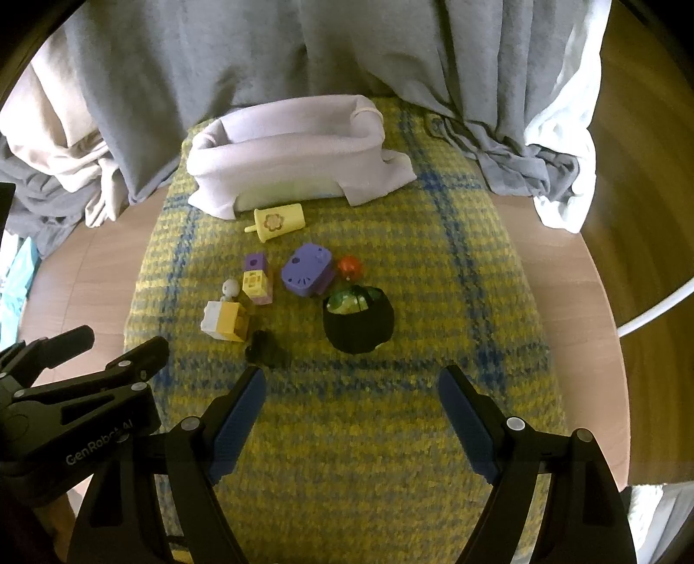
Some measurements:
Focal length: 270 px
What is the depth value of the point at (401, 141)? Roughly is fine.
I'd say 16 inches.

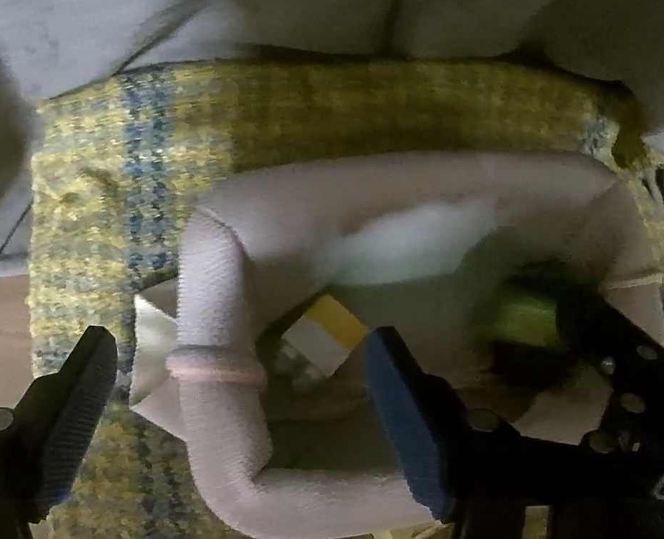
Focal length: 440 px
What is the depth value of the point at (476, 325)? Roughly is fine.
I'd say 9 inches.

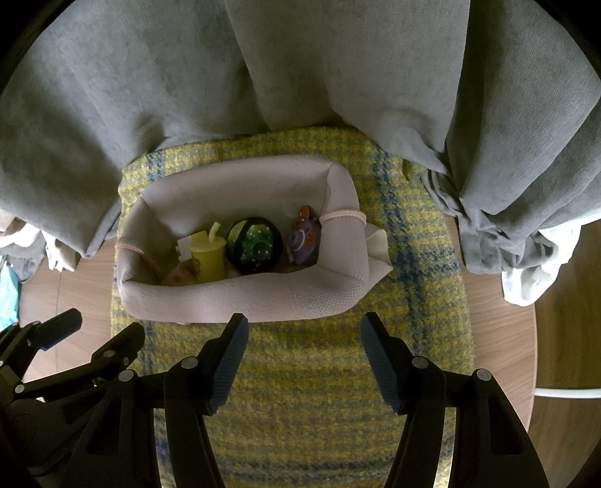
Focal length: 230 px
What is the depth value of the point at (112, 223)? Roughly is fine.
I'd say 12 inches.

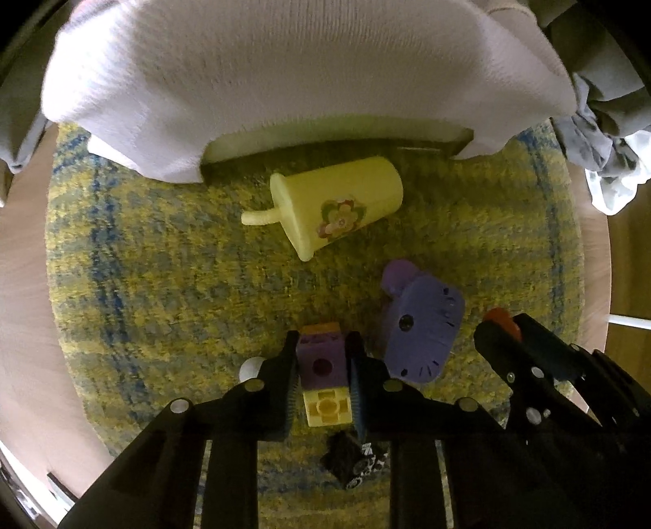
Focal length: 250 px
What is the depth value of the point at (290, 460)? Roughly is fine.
I'd say 5 inches.

